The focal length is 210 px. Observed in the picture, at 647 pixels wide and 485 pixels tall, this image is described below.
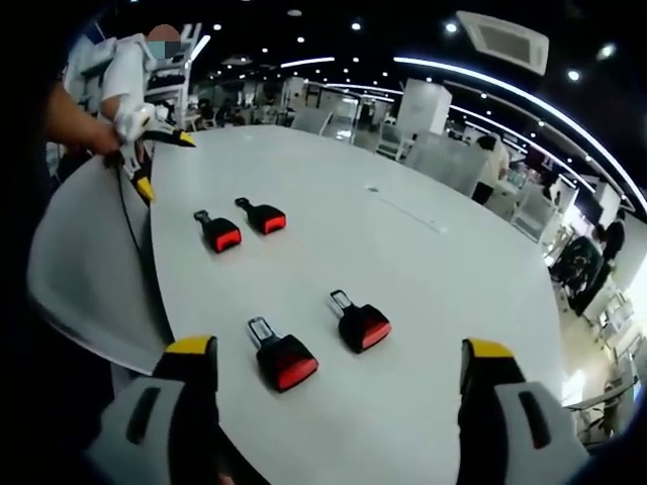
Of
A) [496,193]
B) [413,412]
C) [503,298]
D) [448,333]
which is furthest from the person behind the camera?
[496,193]

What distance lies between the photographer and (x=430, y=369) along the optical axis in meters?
0.21

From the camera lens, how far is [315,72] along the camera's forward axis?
526.3 cm

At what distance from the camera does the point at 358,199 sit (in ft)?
1.85

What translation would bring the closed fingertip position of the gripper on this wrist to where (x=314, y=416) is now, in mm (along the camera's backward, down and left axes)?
(-30, 98, 19)

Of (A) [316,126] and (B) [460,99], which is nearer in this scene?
(A) [316,126]

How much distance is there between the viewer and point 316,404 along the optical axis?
0.17 m

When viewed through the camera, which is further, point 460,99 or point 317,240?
point 460,99

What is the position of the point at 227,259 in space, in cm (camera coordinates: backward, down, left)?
(-30.1, 1.7, 15.7)

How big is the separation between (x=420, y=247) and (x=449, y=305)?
157mm

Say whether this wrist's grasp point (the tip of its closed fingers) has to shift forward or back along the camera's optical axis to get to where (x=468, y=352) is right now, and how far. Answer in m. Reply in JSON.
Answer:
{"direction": "back", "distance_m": 0.042}

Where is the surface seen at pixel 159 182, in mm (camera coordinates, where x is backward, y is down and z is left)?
(-483, -204, 532)

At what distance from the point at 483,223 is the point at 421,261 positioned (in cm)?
50.5

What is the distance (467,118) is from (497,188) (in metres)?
4.46

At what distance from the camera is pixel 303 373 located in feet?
0.59

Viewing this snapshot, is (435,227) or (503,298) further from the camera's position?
(435,227)

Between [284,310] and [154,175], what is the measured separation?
27.59 inches

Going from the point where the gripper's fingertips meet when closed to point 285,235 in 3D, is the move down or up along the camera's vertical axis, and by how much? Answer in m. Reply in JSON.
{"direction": "up", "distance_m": 0.083}

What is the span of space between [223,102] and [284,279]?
6.71 m

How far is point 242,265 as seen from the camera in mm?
297

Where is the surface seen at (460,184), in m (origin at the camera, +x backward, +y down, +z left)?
(-0.927, -0.329, -0.672)

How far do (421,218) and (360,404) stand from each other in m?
0.50

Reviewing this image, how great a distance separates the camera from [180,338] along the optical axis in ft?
0.60

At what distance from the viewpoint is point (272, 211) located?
378 millimetres

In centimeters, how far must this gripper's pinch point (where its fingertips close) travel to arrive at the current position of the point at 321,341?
11.2

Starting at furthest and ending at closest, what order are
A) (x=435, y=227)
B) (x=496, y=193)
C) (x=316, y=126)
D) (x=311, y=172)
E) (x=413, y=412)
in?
(x=496, y=193), (x=316, y=126), (x=311, y=172), (x=435, y=227), (x=413, y=412)

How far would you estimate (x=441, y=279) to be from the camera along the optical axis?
353 mm
